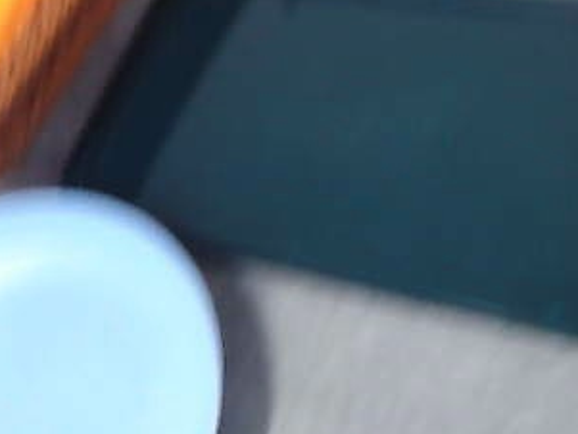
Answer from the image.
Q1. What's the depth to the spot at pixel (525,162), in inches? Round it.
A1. Approx. 14 in

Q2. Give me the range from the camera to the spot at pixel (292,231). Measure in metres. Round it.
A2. Approx. 0.37 m

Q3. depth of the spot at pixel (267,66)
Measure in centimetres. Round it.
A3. Approx. 41 cm

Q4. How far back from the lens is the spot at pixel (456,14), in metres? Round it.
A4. Approx. 0.39 m

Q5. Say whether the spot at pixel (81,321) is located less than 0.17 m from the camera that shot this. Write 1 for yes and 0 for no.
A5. 0

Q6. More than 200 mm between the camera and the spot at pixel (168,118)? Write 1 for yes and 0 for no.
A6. 1

